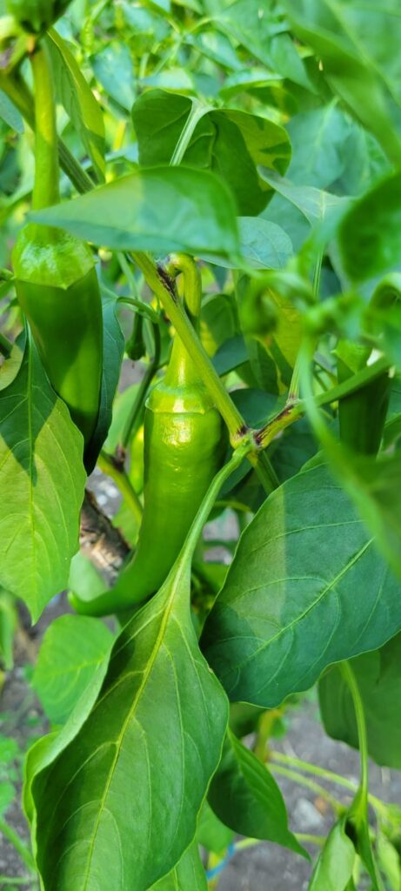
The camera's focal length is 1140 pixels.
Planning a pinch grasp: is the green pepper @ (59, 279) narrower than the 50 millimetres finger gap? Yep
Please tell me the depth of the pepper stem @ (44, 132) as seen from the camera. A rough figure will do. 355 millimetres
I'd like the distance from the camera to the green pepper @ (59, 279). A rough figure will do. 377 millimetres
